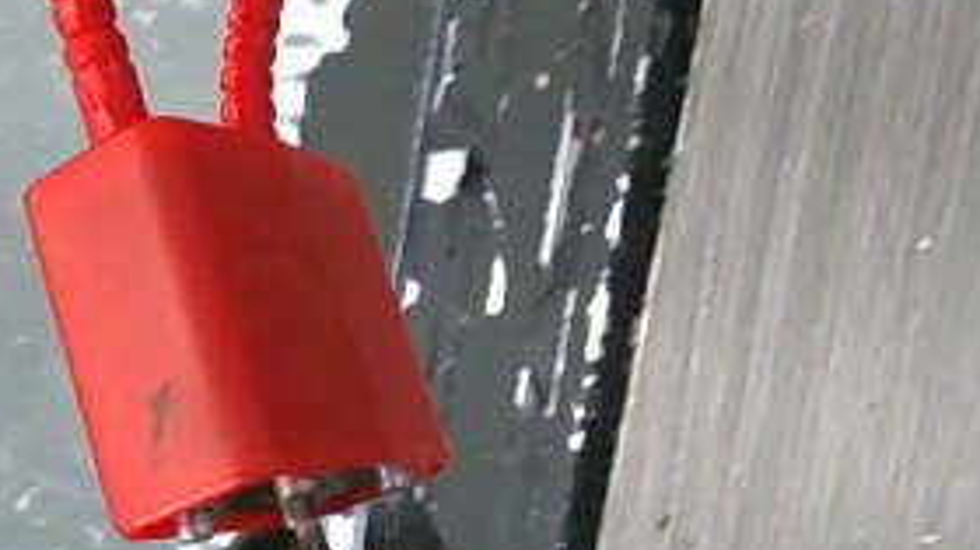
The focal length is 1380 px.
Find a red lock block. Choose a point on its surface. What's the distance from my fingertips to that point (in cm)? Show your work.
Where the fingertips would meet: at (342, 527), depth ≈ 14.9 cm
Red lock block: at (236, 345), depth ≈ 10.7 cm
Forward = object depth - fingertip depth = 10.7 - 14.9 = -4.2 cm
Right of the fingertips ≈ -0.8 cm
Down from the fingertips ≈ -1.9 cm
Distance = sqrt(forward^2 + right^2 + down^2) = sqrt((-4.2)^2 + (-0.8)^2 + (-1.9)^2) = 4.7 cm
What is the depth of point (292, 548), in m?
0.123
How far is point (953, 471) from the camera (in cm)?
25.3
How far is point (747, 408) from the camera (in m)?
0.283
